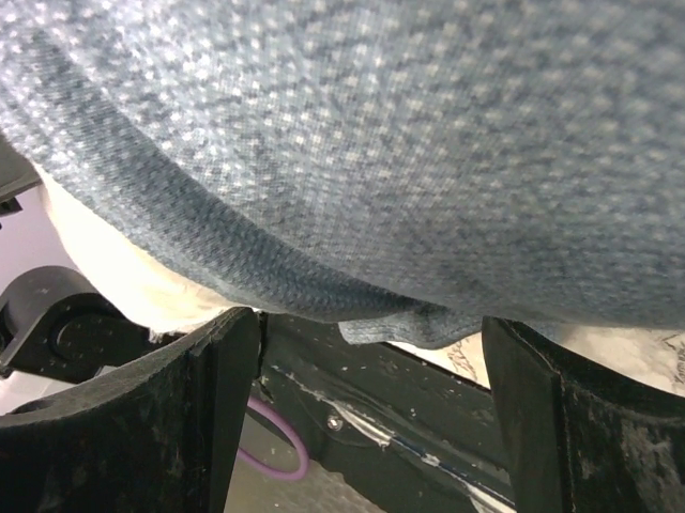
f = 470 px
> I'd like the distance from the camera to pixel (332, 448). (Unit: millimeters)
351
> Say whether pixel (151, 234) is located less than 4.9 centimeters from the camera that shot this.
No
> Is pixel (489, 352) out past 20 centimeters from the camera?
No
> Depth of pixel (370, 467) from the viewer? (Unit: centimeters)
32.5
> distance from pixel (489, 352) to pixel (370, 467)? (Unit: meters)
0.224
